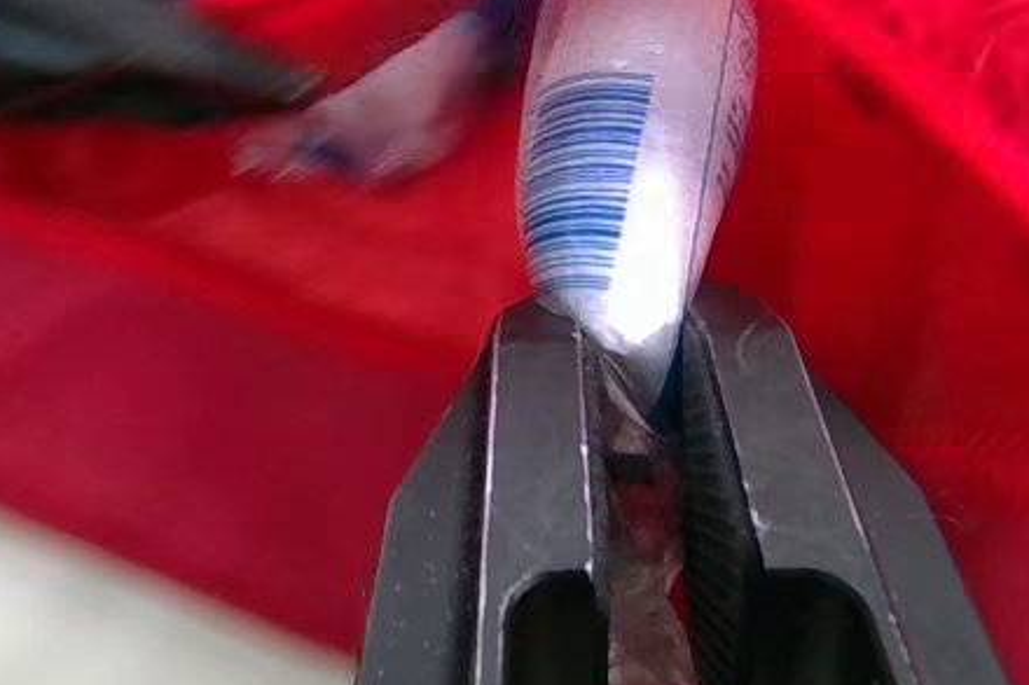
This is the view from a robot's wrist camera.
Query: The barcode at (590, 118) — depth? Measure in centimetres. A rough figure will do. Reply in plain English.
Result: The distance between the lens and the barcode at (590, 118) is 9 centimetres.
